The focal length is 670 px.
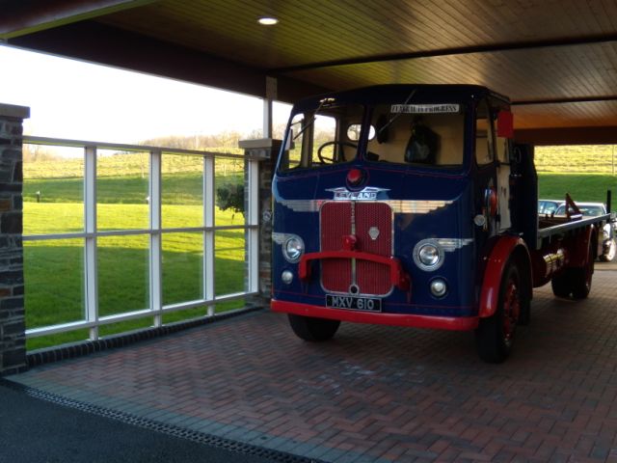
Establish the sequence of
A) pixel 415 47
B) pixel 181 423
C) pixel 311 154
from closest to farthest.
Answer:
pixel 181 423 → pixel 311 154 → pixel 415 47

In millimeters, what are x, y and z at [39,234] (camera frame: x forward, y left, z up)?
(6391, 2560, -32)

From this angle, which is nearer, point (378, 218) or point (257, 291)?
point (378, 218)

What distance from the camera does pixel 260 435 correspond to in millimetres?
4648

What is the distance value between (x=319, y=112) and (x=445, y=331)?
10.2 ft

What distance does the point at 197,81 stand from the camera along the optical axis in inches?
337

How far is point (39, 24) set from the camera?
5785mm

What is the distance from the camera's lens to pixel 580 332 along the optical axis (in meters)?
8.18

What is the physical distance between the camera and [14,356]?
6.04 m

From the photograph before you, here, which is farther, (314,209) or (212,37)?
(212,37)

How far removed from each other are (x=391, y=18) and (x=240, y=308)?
4458mm

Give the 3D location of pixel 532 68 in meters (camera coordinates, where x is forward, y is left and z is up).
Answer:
(9.76, -3.25, 2.37)

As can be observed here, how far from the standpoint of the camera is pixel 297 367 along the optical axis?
6477 millimetres

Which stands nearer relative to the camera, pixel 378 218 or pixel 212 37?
pixel 378 218

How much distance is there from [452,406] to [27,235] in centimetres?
410

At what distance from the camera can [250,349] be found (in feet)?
23.5

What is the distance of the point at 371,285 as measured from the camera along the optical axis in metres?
6.29

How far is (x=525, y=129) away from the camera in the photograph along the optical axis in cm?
1725

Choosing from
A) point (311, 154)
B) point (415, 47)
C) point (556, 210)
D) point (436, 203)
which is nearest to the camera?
point (436, 203)

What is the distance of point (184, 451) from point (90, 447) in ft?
2.08

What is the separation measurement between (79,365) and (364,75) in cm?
626

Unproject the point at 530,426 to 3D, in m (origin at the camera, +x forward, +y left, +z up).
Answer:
(4.83, -1.60, -1.40)

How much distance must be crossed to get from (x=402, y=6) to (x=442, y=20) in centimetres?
70
